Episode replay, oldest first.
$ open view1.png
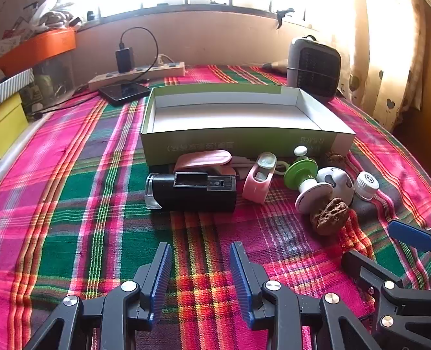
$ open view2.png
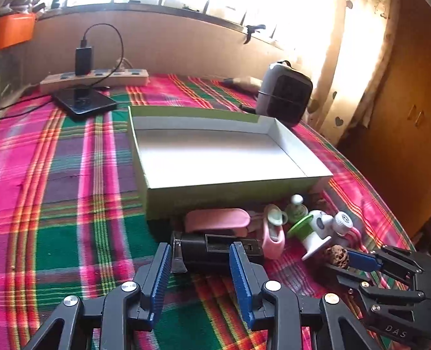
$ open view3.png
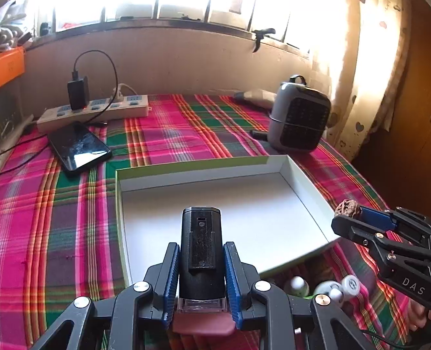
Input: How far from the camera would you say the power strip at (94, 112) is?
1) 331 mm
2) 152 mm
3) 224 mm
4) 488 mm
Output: 1)
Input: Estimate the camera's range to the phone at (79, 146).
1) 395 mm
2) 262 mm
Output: 2)
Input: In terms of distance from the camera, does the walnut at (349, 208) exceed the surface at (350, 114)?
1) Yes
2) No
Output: 2)
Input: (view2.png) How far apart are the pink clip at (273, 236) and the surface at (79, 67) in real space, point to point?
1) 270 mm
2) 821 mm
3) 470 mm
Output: 3)
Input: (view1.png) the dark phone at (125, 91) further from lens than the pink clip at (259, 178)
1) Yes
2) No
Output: 1)
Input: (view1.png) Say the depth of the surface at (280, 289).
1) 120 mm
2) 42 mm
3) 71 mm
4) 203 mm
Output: 3)
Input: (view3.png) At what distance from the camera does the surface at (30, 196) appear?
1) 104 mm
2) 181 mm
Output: 2)
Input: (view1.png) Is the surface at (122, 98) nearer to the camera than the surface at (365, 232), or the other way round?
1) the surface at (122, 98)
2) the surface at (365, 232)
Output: 2)
